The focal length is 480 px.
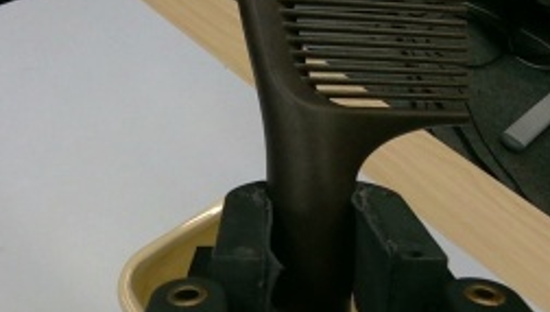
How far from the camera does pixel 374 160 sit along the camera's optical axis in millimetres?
388

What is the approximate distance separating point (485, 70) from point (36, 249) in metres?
1.497

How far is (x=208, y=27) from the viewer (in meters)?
0.491

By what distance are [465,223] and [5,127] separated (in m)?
0.358

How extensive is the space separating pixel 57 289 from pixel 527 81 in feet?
5.064

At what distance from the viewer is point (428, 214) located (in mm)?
362

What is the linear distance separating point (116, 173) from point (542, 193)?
1.176m

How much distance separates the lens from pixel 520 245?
13.85 inches

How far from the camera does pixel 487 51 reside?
158.0cm

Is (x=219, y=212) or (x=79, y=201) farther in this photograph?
(x=79, y=201)

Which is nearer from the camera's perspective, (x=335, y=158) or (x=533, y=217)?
(x=335, y=158)

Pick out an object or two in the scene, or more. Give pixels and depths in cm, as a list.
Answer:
- dark comb [321,129]: 7.8 cm

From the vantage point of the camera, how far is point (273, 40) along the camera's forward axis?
0.262 feet

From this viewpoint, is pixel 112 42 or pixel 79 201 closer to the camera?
pixel 79 201

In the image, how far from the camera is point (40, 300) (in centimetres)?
27.5

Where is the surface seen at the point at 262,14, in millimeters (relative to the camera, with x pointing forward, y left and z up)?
(80, 2, 23)

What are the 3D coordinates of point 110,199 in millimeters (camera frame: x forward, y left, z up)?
(326, 114, -31)

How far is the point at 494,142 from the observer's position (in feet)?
4.288
